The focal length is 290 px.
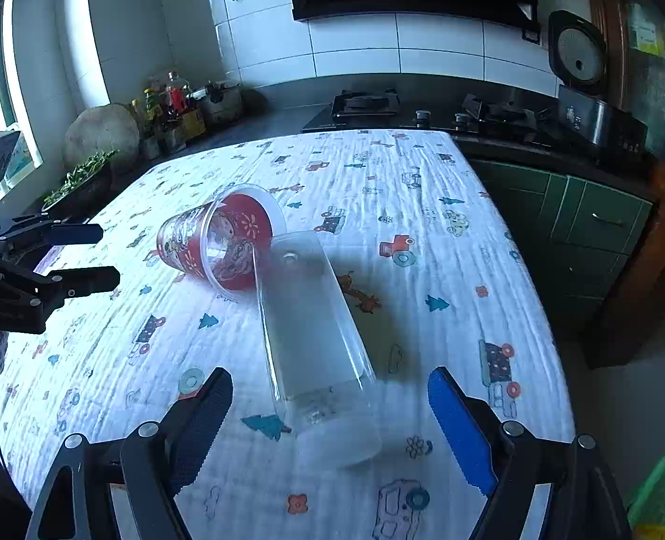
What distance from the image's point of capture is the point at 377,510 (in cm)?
11.1

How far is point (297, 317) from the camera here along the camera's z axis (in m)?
0.168

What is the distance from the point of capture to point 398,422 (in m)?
0.149

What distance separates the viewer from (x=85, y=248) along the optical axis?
394mm

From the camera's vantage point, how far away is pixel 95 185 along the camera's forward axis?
603 millimetres

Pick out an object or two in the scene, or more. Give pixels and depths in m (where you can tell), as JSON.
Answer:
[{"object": "red cartoon-printed cup", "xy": [216, 242]}, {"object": "rice cooker", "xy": [597, 115]}, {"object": "clear frosted plastic cup", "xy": [315, 341]}, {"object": "gas stove", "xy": [367, 103], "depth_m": 0.775}]

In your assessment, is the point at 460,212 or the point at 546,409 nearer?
the point at 546,409

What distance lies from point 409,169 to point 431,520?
1.362ft

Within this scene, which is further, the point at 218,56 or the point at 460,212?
the point at 218,56

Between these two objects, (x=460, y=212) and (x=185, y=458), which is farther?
(x=460, y=212)

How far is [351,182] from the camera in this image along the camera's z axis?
0.385 m

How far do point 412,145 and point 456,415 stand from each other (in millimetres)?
509

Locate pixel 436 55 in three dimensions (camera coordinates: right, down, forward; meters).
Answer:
(0.392, -0.821, 0.822)

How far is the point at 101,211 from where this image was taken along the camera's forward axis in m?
0.537

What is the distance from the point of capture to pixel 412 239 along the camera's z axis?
10.81 inches

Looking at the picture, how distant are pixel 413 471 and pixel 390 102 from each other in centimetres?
88.2

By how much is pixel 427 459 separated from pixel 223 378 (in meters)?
0.117

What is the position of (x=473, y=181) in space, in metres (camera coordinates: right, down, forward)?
(0.199, -0.129, 0.366)
